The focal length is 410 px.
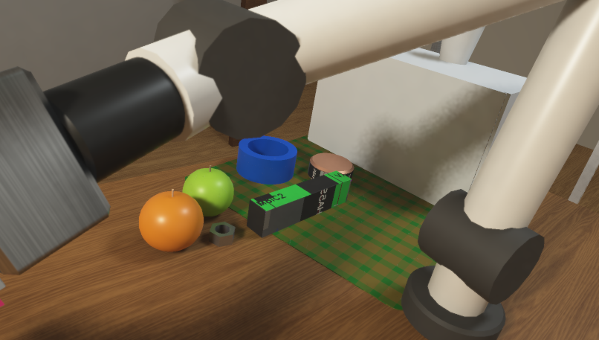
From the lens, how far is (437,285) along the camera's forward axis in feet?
1.55

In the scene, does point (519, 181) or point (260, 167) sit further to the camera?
point (260, 167)

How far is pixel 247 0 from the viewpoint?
2.51 metres

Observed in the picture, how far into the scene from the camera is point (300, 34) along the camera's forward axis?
29.9 cm

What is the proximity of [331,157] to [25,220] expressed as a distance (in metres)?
0.63

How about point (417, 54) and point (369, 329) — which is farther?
point (417, 54)

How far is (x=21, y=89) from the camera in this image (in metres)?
0.20

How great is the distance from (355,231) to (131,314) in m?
0.34

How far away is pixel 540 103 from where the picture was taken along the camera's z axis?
386 millimetres

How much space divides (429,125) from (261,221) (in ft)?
1.18

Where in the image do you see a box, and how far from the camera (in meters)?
(296, 203), 0.616 meters

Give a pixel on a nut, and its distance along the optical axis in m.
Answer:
(221,233), 0.559 m

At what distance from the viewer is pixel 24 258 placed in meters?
0.20

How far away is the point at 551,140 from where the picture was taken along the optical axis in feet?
1.26

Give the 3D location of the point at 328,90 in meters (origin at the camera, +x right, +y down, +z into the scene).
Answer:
(0.063, -0.170, 0.882)

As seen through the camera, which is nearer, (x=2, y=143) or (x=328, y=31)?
(x=2, y=143)

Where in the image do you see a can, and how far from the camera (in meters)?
[329,165], 0.764 meters

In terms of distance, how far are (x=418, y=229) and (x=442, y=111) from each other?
0.688 feet

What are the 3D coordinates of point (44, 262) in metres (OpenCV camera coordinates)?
(-0.298, 0.108, 0.483)

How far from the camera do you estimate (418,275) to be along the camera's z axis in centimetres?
51.3
